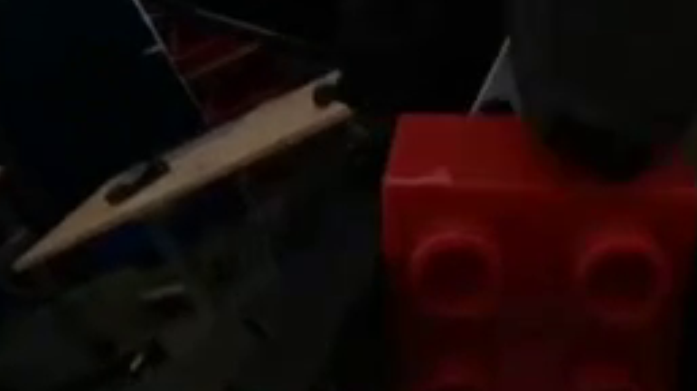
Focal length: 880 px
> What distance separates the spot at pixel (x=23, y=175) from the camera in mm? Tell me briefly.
It's 4102 mm away.
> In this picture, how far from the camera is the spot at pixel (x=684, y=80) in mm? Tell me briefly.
Looks like 92 mm.
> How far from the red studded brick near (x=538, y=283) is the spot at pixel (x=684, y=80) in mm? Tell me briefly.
28 mm or so.
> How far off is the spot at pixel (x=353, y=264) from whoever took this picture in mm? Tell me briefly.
Roughly 88 mm from the viewpoint.
